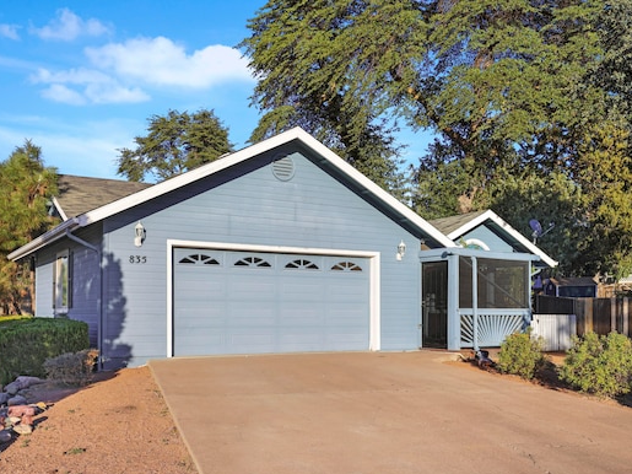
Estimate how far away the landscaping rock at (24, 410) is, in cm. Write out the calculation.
Edge pixels: (8, 412), (36, 410)
Real size ≈ 33.7 cm
Size in pixels = sqrt((36 - 8)^2 + (412 - 410)^2) = 28 px
Focal length ≈ 600 px
Depth = focal length * real size / size in pixels = 600 * 33.7 / 28 = 722.1 cm
